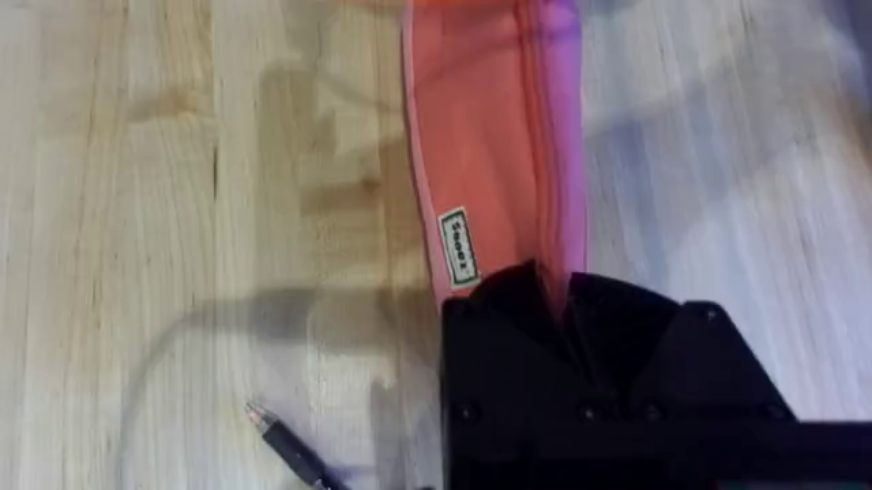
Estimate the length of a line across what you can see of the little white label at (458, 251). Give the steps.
Physical span ≈ 3.6 cm
Endpoints: (450, 211), (466, 287)
Span in the image = √((466 − 450)² + (287 − 211)²) = 78 px
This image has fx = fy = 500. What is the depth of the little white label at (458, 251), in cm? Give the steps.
Distance = focal length × physical span ÷ span in the image = 500 × 3.6 ÷ 78 = 23.1 cm
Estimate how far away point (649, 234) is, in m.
0.290
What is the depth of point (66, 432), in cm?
24.1
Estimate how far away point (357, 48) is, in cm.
29.6
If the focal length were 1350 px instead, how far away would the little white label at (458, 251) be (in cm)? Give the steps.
Distance = focal length × physical span ÷ span in the image = 1350 × 3.6 ÷ 78 = 62.3 cm
